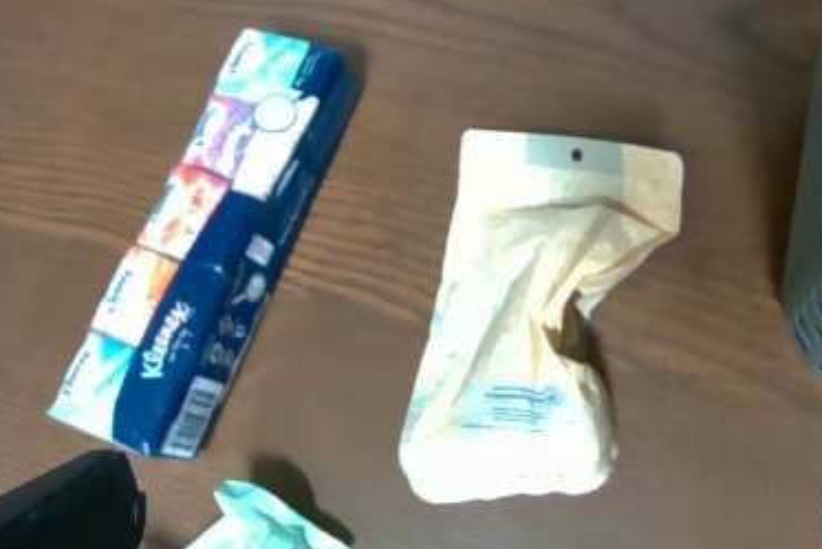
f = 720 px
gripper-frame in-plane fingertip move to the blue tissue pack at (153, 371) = left: 18 cm and down: 17 cm
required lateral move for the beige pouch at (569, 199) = right
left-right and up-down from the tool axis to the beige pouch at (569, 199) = right: 5 cm and down: 9 cm
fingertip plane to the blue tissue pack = 25 cm
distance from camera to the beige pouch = 43 cm
